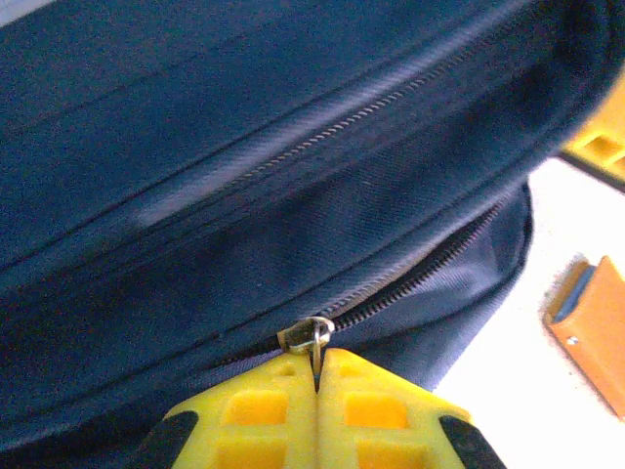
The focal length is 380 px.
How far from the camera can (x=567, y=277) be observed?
28.3 cm

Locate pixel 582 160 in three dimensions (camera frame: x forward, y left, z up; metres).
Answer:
(0.121, -0.087, 0.024)

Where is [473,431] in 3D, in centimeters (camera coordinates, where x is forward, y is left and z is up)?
(5.9, -2.5, -3.1)

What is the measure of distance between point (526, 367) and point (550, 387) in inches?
0.88

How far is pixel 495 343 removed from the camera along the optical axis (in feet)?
0.805

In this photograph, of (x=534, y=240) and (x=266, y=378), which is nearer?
(x=266, y=378)

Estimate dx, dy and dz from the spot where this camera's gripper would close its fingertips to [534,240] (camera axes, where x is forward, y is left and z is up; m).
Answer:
(0.185, -0.163, 0.029)

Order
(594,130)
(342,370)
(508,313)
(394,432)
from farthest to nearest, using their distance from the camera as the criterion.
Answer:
(508,313)
(594,130)
(342,370)
(394,432)

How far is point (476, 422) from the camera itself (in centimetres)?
22.7

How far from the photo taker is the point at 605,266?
28.0cm

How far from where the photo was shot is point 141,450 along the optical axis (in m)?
0.054

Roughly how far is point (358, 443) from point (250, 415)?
0.080 feet

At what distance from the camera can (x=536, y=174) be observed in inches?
11.55

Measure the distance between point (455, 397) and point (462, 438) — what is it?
189 millimetres

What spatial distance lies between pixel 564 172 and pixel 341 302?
30.3 centimetres

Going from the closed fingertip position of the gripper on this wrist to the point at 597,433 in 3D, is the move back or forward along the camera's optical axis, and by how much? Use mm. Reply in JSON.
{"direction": "forward", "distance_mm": 162}

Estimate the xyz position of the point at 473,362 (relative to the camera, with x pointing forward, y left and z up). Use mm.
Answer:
(234, -100, -79)

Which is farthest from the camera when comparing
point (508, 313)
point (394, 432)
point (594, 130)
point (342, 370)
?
point (508, 313)

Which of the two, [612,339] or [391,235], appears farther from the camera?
[612,339]

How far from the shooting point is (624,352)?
0.867ft

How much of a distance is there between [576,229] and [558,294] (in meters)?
0.061

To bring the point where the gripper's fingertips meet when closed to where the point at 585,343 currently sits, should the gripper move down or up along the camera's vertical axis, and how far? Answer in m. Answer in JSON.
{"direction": "down", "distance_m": 0.040}

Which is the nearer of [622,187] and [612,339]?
[622,187]

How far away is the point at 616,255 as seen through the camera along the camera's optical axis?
12.04 inches

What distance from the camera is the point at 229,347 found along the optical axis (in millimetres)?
88

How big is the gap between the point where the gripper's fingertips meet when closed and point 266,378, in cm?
2.1

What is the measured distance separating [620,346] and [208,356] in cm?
30.3
